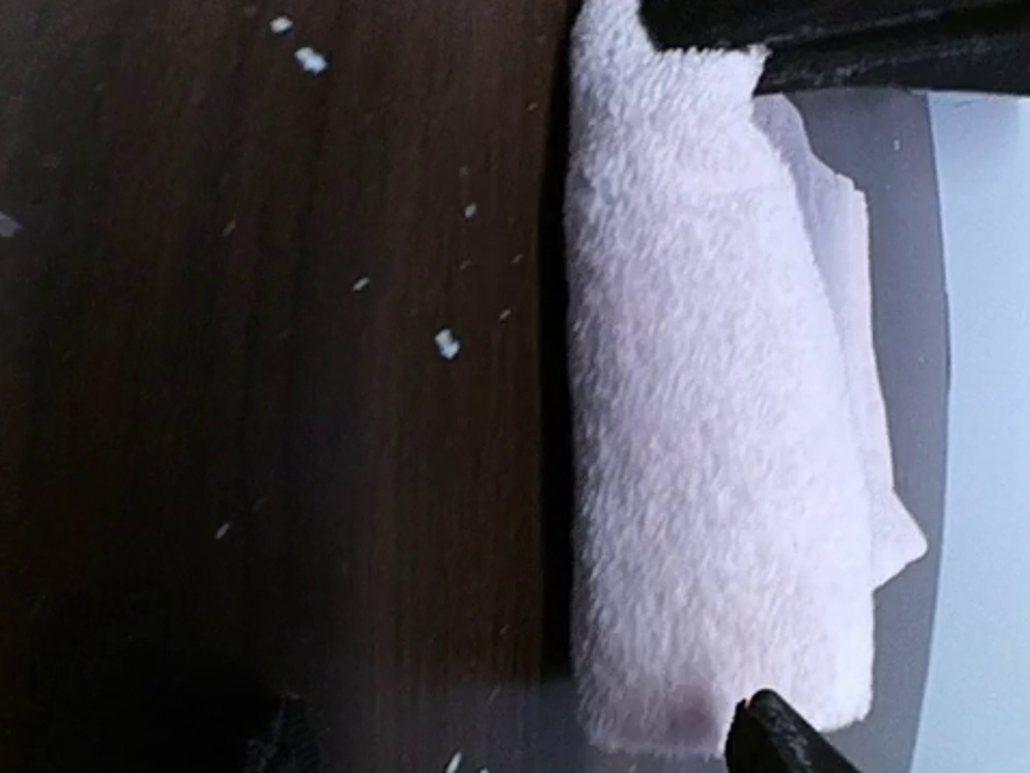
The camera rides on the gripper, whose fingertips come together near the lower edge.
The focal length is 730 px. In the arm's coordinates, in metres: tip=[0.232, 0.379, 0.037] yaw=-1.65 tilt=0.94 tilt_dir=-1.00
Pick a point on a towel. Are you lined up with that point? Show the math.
Towel: pixel (733, 500)
Where the gripper would land, going straight down: (407, 690)
Error right in the picture ≈ 0.031 m
Error up in the picture ≈ 0.032 m
Picture right, in the arm's axes = (cos(yaw), sin(yaw)) = (cos(-1.65), sin(-1.65)) = (-0.079, -0.997)
Picture up, in the arm's axes = (-sin(yaw), cos(yaw)) = (0.997, -0.079)
Move = error right × picture right + error up × picture up = 0.031 × (-0.079, -0.997) + 0.032 × (0.997, -0.079) = (0.029, -0.033) m
Goal = tip + move = (0.232, 0.379) + (0.029, -0.033) = (0.261, 0.346) m
Length of the move = √(0.029² + (-0.033)²) = 0.044 m
Lined up (within 0.02 m)? 0.044 ≥ 0.02, so no
